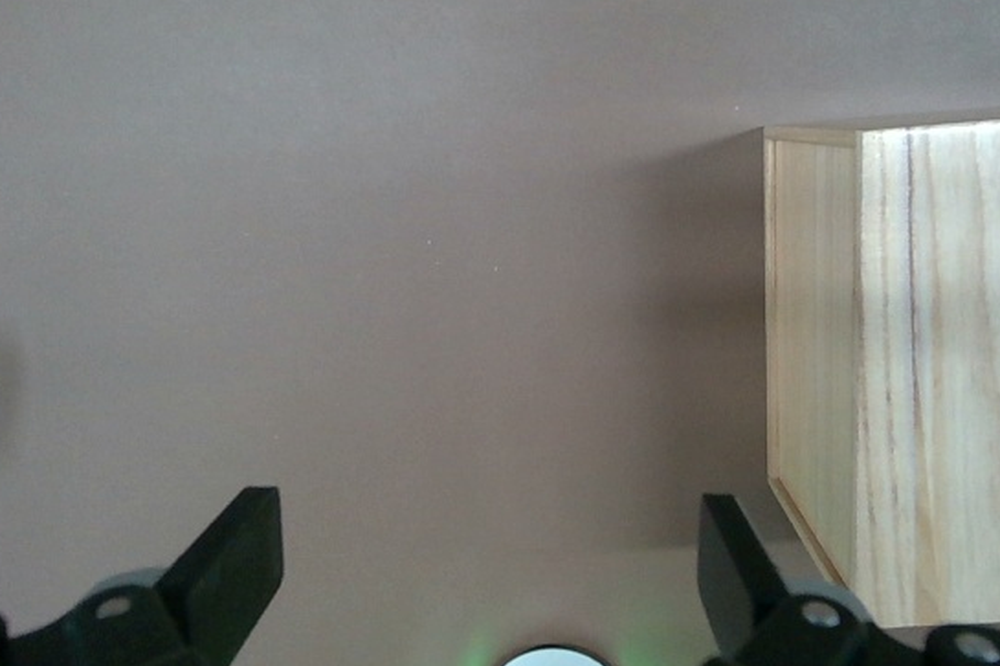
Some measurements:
Q: If the gripper moves 70cm in the direction it points, is it still short of the block at (944, 250), or not?
a) Yes
b) No
A: b) No
Q: According to the camera on the gripper, do we move up or down to point at the block at (944, 250)?
a) down
b) up
A: b) up
Q: Is the block at (944, 250) found on the right side of the jaws from the camera's view?
a) No
b) Yes
A: b) Yes
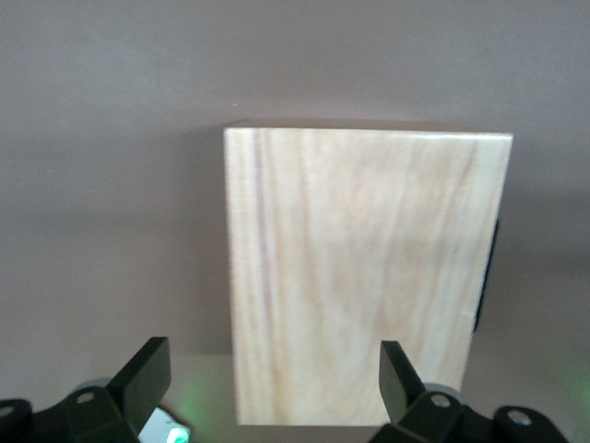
Q: If the gripper moves 30cm in the direction it points, is it still short of the block at (363, 221), or not?
a) No
b) Yes
A: a) No
Q: According to the camera on the gripper, do we move up or down to point at the block at (363, 221)?
a) up
b) down
A: a) up
Q: Is the block at (363, 221) found on the right side of the jaws from the camera's view?
a) Yes
b) No
A: a) Yes
